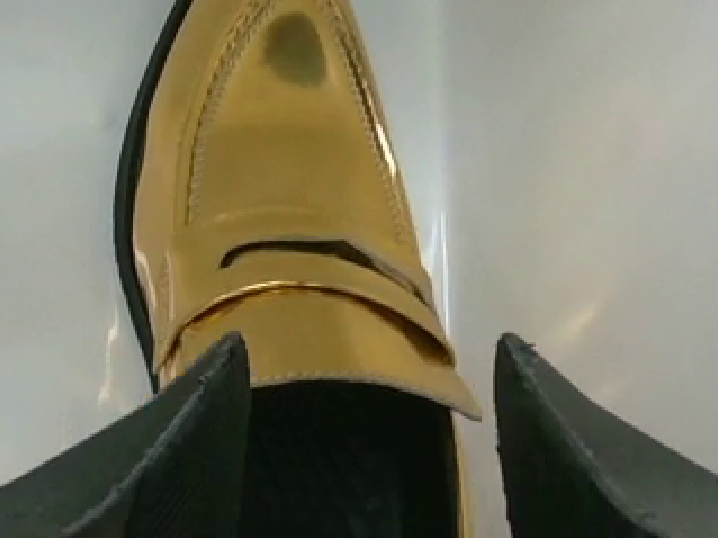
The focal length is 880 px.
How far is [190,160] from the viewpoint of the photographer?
24.5cm

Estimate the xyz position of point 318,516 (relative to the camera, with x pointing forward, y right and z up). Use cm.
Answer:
(19.7, -0.9, -5.5)

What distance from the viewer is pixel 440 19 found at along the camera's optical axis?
34.6 centimetres

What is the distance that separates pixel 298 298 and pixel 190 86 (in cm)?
8.4

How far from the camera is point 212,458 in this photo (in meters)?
0.12

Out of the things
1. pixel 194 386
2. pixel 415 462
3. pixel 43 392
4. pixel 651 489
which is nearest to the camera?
pixel 651 489

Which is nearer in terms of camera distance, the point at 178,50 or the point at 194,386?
the point at 194,386

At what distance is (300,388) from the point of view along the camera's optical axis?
208mm

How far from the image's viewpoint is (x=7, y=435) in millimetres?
258

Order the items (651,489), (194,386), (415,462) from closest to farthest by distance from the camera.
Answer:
(651,489) → (194,386) → (415,462)

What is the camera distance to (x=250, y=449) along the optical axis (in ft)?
0.65

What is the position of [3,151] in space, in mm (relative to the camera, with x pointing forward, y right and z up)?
(275, -111, 37)

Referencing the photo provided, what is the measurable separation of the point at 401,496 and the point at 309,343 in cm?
4.3

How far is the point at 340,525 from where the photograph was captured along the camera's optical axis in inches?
7.81

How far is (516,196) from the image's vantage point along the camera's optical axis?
301 mm

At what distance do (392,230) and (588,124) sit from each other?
0.243 ft

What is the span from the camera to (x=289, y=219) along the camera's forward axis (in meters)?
0.23

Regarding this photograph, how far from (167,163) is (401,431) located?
10.1 cm

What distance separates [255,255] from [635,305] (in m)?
0.11

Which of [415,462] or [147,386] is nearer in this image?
[415,462]

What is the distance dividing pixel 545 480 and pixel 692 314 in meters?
0.15

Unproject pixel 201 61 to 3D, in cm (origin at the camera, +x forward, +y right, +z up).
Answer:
(26.0, -4.7, 6.2)
